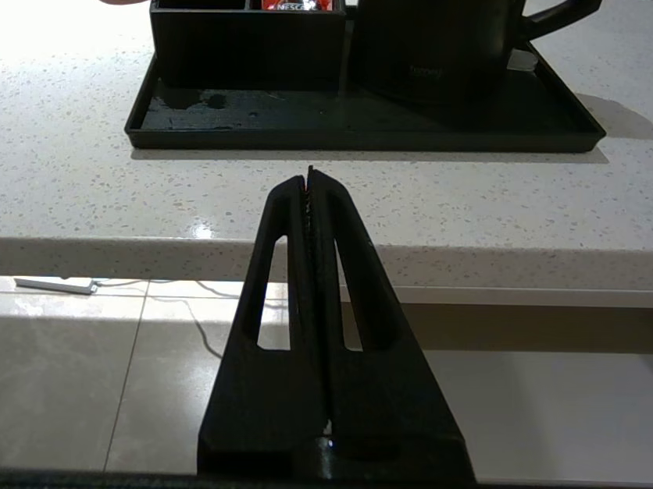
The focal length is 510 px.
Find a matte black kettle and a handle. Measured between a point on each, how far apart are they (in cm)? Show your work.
Matte black kettle: pixel (442, 26), depth ≈ 37.6 cm
Handle: pixel (564, 14), depth ≈ 39.3 cm
Offset in the image plane ≈ 10.3 cm
Depth offset = 39.3 - 37.6 = 1.7 cm
Distance = √(offset in the image plane² + depth offset²) = √(10.3² + 1.7²) = 10.4 cm
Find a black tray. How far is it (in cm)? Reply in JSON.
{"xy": [529, 119], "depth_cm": 39.8}
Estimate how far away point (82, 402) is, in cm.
119.8
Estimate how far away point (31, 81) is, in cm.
44.3
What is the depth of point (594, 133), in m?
0.36
